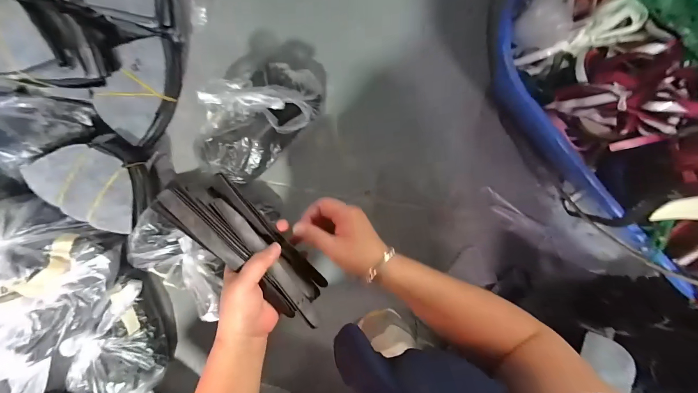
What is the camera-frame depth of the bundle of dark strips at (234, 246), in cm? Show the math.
Edge pixels: (159, 193), (318, 325)
Physical size across the line of sight ≈ 23.5 cm
Apparent size = sqrt((318 - 159)^2 + (325 - 193)^2) = 207 px
Focal length ≈ 290 px
Depth = focal length * physical size / apparent size = 290 * 23.5 / 207 = 32.9 cm
